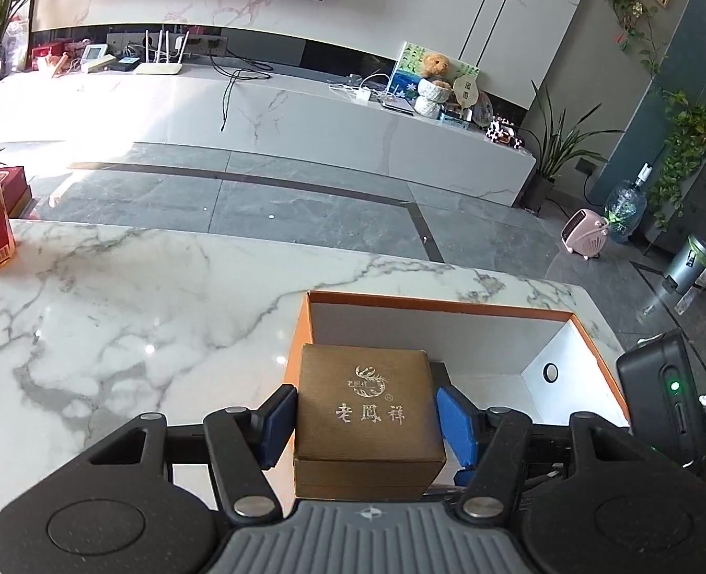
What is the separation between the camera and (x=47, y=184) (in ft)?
3.61

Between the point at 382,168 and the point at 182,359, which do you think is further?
the point at 382,168

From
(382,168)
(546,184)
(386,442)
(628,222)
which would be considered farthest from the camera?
(628,222)

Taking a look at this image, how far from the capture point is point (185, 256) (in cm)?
44.7

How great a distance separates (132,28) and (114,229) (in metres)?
1.49

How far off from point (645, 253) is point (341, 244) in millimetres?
2369

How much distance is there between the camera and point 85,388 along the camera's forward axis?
28.9 cm

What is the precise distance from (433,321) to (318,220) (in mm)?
1035

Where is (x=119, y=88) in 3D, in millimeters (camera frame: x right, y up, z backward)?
(-948, 805, -1218)

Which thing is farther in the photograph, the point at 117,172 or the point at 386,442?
the point at 117,172

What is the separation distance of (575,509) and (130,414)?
0.34m

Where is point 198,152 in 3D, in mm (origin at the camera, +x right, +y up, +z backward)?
(-645, 560, -1469)

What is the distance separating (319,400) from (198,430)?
0.159ft

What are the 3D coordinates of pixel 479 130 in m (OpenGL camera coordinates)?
(0.608, 0.766, -1.729)

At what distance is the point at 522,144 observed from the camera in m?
1.80

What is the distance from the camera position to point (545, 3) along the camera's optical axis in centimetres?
136.2

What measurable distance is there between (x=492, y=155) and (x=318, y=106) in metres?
0.84

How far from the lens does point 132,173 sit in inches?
49.48

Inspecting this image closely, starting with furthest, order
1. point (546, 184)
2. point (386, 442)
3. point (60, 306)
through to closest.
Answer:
point (546, 184) > point (60, 306) > point (386, 442)

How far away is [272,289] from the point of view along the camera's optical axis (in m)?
0.45

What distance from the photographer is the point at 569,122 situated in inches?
71.54

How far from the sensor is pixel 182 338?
36.4cm

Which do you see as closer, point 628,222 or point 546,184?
point 546,184
